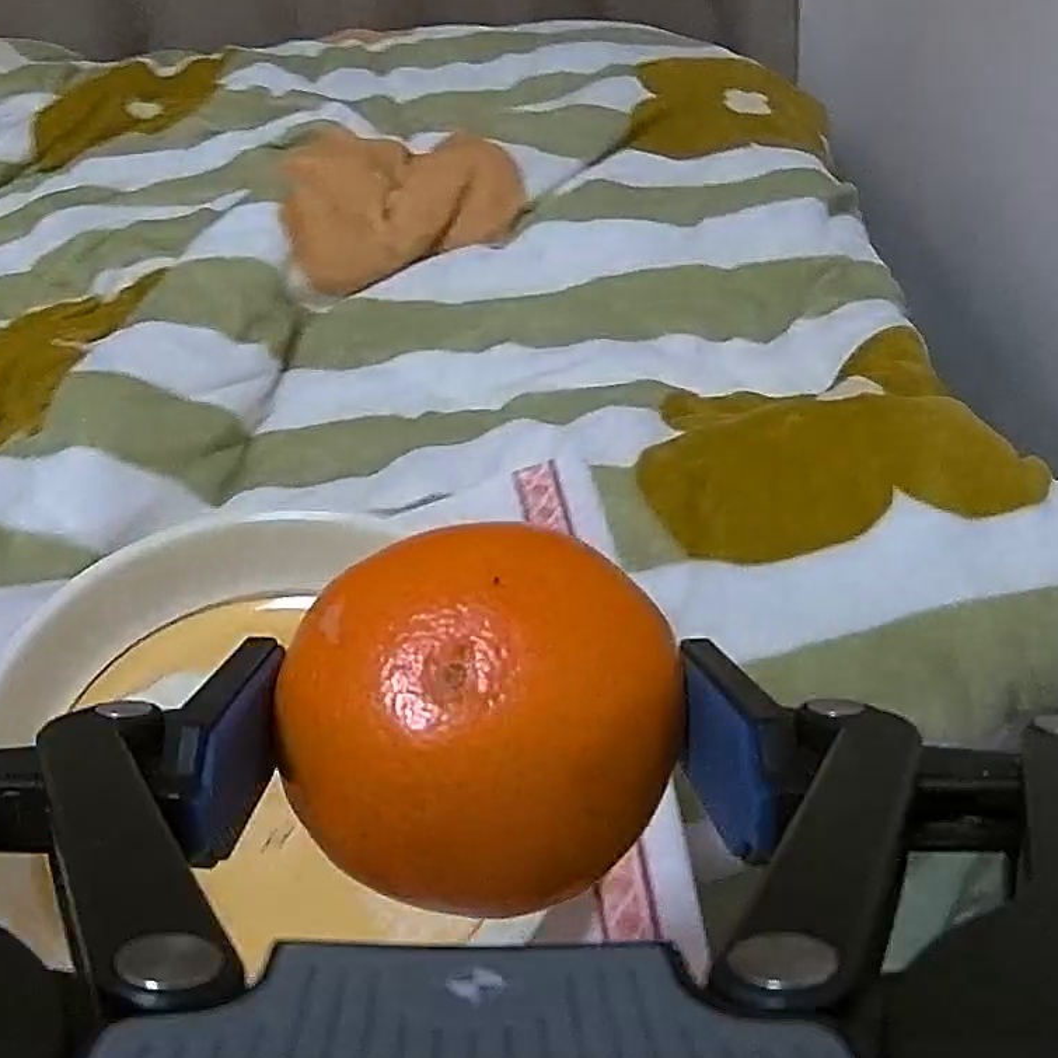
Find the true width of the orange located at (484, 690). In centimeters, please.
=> roughly 4.8 cm
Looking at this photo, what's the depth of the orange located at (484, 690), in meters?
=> The orange located at (484, 690) sits about 0.110 m away.
